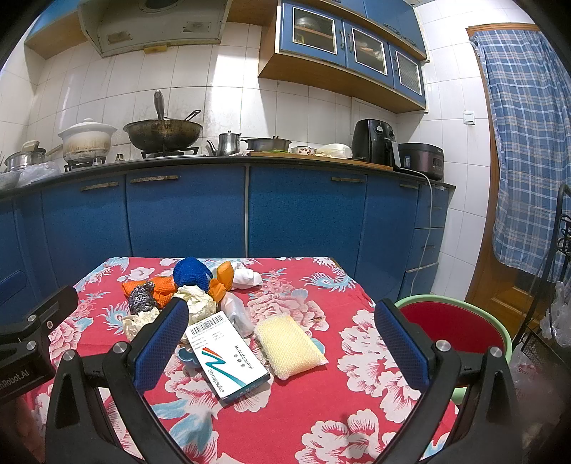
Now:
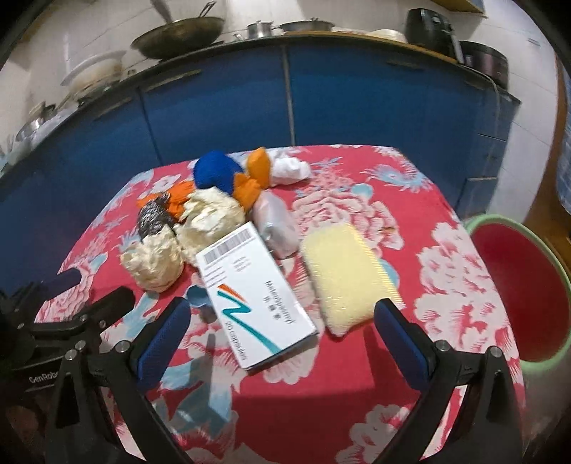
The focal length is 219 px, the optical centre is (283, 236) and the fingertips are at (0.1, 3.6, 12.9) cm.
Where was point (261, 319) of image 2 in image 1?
[233, 367]
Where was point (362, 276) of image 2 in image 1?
[298, 347]
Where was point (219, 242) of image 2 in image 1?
[201, 321]
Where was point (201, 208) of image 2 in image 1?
[188, 298]
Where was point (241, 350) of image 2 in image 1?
[220, 386]
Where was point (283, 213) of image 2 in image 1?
[242, 308]
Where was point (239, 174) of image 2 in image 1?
[212, 278]
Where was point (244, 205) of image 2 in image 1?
[216, 300]
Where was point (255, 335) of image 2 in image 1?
[229, 377]
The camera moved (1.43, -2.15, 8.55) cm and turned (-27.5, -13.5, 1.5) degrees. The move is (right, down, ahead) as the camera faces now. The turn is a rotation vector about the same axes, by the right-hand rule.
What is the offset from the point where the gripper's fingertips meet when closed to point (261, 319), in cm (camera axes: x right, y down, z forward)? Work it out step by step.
Same point in image 1: (233, 367)
Lens distortion: too large to triangulate
Estimated depth ≈ 11.8 cm
Right of the camera ≈ -1.2 cm
Down from the camera ≈ 4.7 cm
Offset = (right, down, depth) − fingertips = (-1.2, 4.7, 11.8) − (0.1, 3.6, 12.9) = (-1.3, 1.1, -1.1) cm
Between the fingers? yes
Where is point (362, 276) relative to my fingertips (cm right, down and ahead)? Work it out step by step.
Same point in image 1: (298, 347)
Lens distortion: too large to triangulate
Estimated depth ≈ 14.0 cm
Right of the camera ≈ 5.4 cm
Down from the camera ≈ 2.7 cm
Offset = (right, down, depth) − fingertips = (5.4, 2.7, 14.0) − (0.1, 3.6, 12.9) = (5.3, -0.9, 1.1) cm
Between the fingers? no
